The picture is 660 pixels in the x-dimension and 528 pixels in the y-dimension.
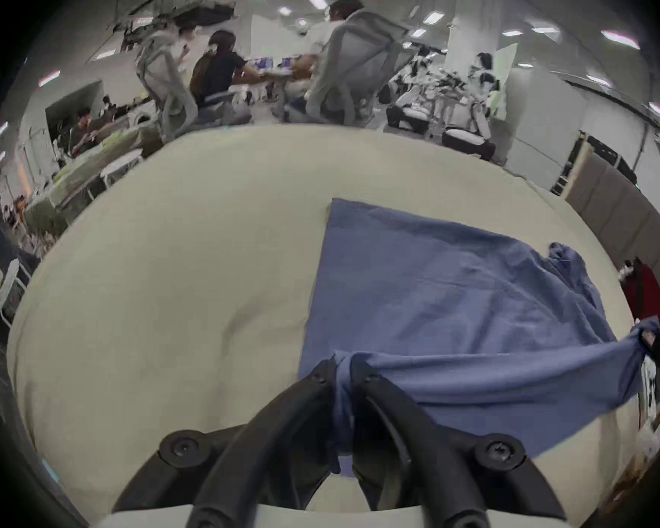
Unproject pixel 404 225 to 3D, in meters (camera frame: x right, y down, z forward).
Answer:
(0.103, -0.054, 0.283)

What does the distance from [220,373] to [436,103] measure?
13.222 ft

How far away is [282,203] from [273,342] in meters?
0.228

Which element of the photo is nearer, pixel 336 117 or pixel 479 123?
pixel 336 117

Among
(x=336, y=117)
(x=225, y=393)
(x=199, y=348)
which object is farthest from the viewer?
(x=336, y=117)

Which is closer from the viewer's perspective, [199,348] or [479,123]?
[199,348]

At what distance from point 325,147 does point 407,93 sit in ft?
10.787

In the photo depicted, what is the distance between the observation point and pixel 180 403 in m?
0.130

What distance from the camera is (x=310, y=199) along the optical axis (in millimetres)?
344

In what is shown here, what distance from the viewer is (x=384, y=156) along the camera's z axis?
20.59 inches

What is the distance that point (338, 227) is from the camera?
0.933ft

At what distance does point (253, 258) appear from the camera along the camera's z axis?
24.9cm

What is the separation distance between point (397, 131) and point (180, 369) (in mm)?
3490

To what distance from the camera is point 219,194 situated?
35.5cm

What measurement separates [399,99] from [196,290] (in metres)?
3.780

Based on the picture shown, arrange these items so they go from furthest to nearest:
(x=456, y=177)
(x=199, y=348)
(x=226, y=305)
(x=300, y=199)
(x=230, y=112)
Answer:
(x=230, y=112) → (x=456, y=177) → (x=300, y=199) → (x=226, y=305) → (x=199, y=348)

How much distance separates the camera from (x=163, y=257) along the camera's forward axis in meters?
0.245

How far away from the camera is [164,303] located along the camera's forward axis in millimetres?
197

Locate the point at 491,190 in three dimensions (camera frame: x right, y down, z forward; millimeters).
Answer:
(448, -211, 467)

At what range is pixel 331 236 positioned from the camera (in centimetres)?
27.3

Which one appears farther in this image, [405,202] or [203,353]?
[405,202]

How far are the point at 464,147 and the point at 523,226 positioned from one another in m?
2.500

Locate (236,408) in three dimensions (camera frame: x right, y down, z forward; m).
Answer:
(-0.077, 0.115, 0.137)
